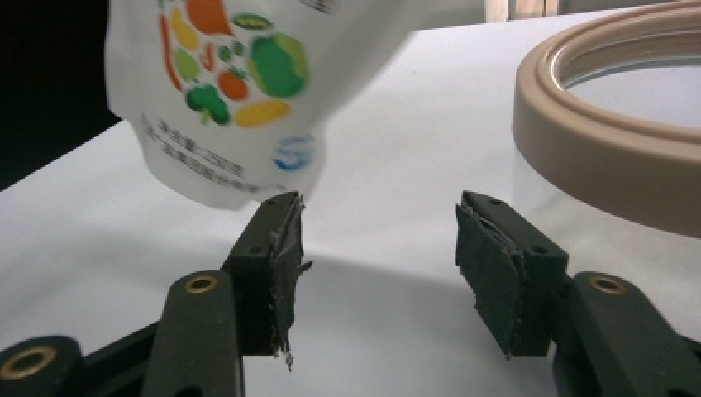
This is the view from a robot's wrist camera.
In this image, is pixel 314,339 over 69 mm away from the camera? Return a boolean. True
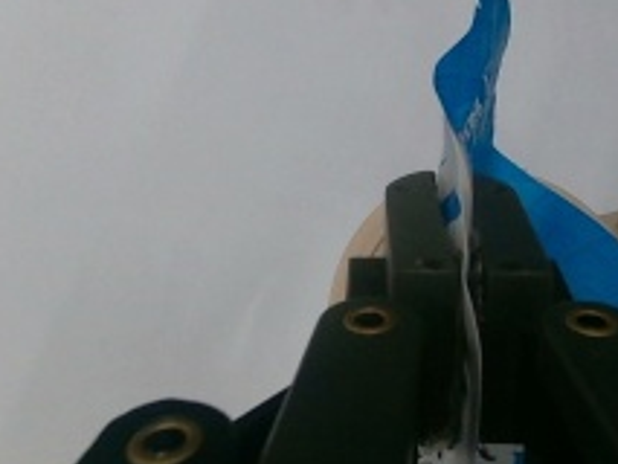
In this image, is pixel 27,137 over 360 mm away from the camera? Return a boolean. False
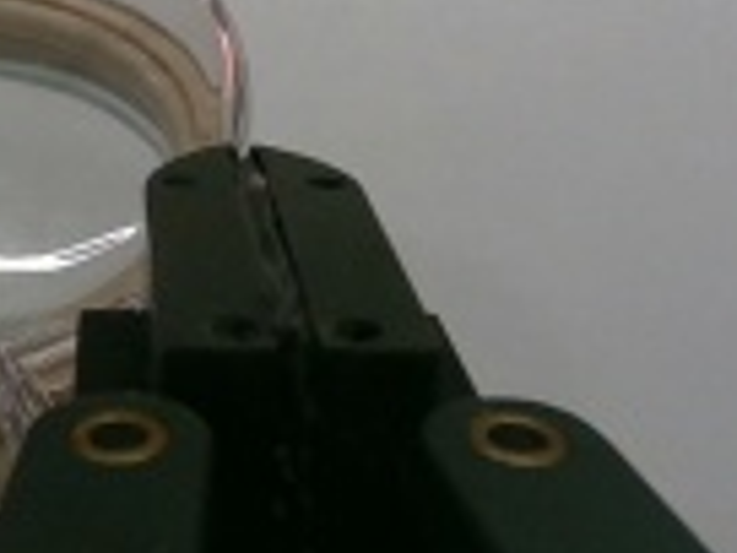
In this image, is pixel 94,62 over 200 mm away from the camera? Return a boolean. False
